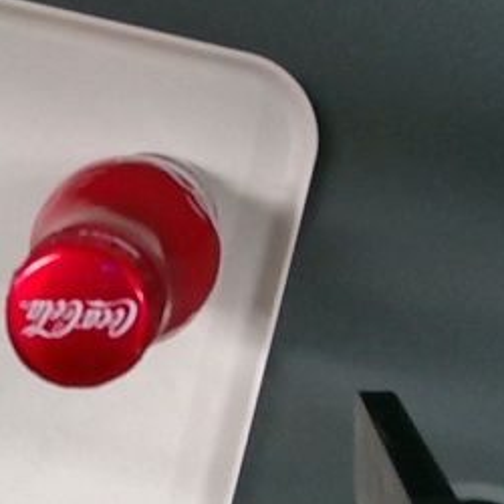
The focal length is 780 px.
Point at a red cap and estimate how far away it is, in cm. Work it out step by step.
Location: (85, 299)
Edge pixels: (38, 371), (128, 245)
Span in the image = sqrt((128 - 38)**2 + (371 - 245)**2) = 155 px
Real span ~ 2.8 cm
Depth = focal length * real span / span in the image = 780 * 2.8 / 155 = 14.1 cm
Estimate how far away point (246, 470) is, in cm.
31.9
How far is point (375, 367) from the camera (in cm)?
31.8
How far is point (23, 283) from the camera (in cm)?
14.0
